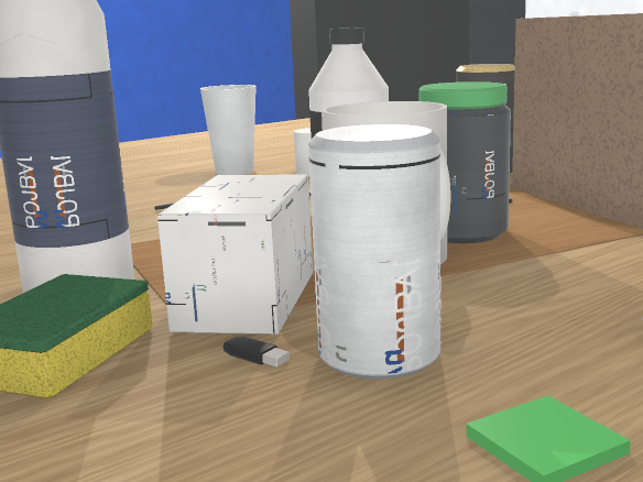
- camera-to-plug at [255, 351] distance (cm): 41.9
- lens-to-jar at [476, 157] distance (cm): 59.2
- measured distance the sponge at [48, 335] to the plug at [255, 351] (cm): 10.5
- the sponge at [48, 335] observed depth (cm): 39.1
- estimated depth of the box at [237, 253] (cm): 44.5
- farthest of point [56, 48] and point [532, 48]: point [532, 48]
